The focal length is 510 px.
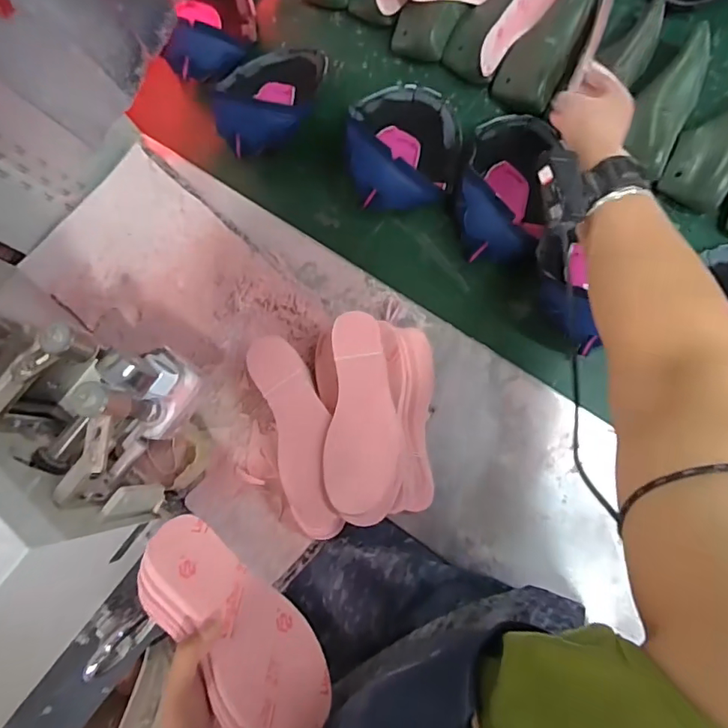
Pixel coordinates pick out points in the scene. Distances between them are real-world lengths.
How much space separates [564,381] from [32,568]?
0.57 m

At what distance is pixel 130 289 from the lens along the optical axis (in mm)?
690

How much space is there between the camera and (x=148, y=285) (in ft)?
2.26

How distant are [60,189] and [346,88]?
1.398ft

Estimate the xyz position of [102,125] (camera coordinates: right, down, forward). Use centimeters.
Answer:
(-35.0, -31.9, 67.3)

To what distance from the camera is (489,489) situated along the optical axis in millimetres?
606

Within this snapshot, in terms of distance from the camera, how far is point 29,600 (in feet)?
1.35

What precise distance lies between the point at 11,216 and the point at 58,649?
0.52 meters

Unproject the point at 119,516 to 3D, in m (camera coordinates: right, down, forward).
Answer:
(-0.231, 0.144, 0.478)

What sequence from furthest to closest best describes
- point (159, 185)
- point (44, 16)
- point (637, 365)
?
point (159, 185) → point (44, 16) → point (637, 365)

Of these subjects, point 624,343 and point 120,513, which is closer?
point 624,343

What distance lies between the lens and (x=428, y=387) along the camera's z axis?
0.58m

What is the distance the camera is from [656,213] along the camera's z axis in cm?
41.5

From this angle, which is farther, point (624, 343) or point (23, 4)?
point (23, 4)

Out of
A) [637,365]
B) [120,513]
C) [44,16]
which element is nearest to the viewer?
[637,365]

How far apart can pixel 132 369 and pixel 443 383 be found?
1.164 ft

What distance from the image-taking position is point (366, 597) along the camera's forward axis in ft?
1.87

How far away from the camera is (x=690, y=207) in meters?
0.65

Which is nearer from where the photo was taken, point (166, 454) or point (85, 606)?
point (85, 606)

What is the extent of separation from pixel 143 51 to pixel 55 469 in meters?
0.56

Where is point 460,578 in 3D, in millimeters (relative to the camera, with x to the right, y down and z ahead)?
(107, 236, 559)

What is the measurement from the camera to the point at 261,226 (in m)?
0.70

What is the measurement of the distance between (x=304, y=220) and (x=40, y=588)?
0.52 meters
